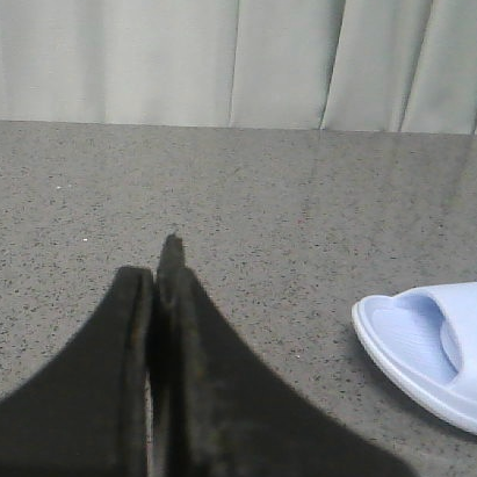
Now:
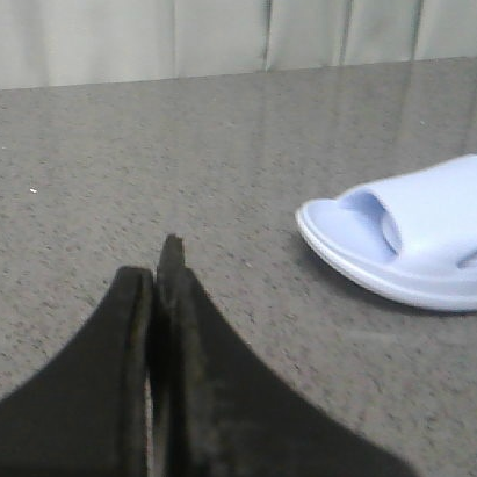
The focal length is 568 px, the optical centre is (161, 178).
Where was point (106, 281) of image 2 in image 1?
hidden
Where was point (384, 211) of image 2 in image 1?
[444, 320]
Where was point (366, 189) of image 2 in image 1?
[425, 291]
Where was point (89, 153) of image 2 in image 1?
[141, 204]
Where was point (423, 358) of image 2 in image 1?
out of view
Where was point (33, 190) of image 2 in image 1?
[84, 239]
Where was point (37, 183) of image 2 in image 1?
[89, 232]
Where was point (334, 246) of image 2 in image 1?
[392, 356]
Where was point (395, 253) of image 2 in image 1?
[454, 370]
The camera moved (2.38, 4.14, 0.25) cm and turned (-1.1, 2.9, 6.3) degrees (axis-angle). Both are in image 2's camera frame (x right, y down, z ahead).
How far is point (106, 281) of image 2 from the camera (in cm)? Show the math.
Same point in image 1: hidden, so can't triangulate
Depth: about 36.7 cm
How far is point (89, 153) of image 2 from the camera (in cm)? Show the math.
Same point in image 1: (141, 204)
Lens distortion: small
Without the rotation = (141, 204) rotated by (1.1, -2.9, -6.3) degrees = (115, 197)
Parallax in y = 197 - 153 = 44 px
Pixels from centre = 197 - 178 = 19 px
Depth = (focal length * move down - pixels from centre * move ahead) / parallax = (568 * 4.14 - 19 * 0.25) / 44 = (2351.52 - 4.75) / 44 = 2346.77 / 44 = 53.3 cm
